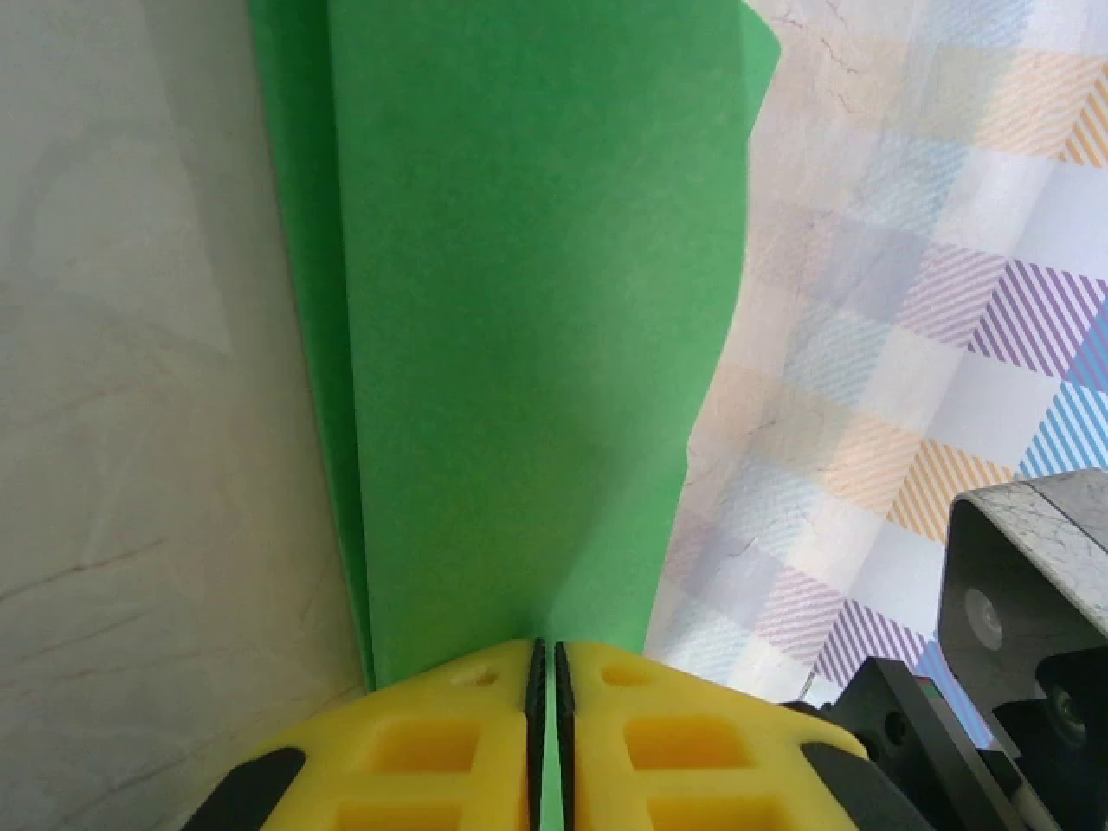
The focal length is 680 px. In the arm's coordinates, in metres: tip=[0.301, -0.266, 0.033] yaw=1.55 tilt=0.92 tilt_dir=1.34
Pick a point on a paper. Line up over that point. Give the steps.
Paper: pixel (521, 314)
Spot straight below the gripper: (469, 619)
Offset right in the image ~ 0.008 m
Offset up in the image ~ 0.049 m
Image right, in the arm's axes = (cos(yaw), sin(yaw)) = (cos(1.55), sin(1.55)) = (0.021, 1.000)
Image up, in the arm's axes = (-sin(yaw), cos(yaw)) = (-1.000, 0.021)
Move = offset right * image right + offset up * image up = 0.008 * (0.021, 1.000) + 0.049 * (-1.000, 0.021) = (-0.049, 0.009) m
New position = tip + move = (0.301, -0.266) + (-0.049, 0.009) = (0.252, -0.257) m
Distance to move = sqrt((-0.049)**2 + 0.009**2) = 0.050 m
Already lined up (within 0.02 m)? 0.050 >= 0.02, so no
